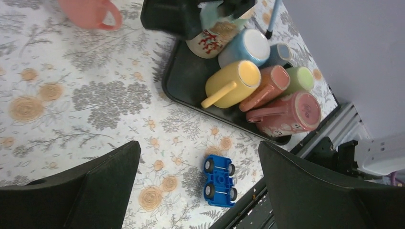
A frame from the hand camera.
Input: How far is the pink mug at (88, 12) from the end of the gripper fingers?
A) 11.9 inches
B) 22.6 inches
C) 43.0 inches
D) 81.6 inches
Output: A) 11.9 inches
